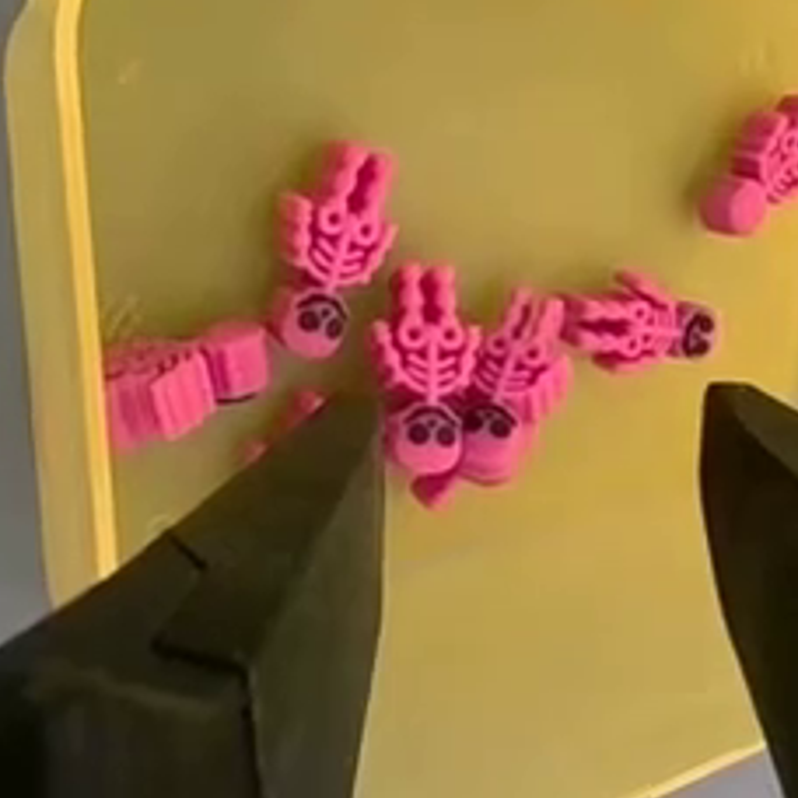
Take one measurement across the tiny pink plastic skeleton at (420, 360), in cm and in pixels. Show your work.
True span: about 3.3 cm
Opposite edges: (402, 465), (437, 269)
Apparent span = sqrt((437 - 402)^2 + (465 - 269)^2) = 199 px
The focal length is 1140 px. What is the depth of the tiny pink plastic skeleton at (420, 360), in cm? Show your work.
Depth = focal length * true span / apparent span = 1140 * 3.3 / 199 = 18.9 cm
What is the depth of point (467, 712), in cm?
17.6
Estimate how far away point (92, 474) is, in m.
0.111
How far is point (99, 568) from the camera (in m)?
0.112
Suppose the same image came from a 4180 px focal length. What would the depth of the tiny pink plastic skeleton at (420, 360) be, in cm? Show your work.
Depth = focal length * true span / apparent span = 4180 * 3.3 / 199 = 69.3 cm
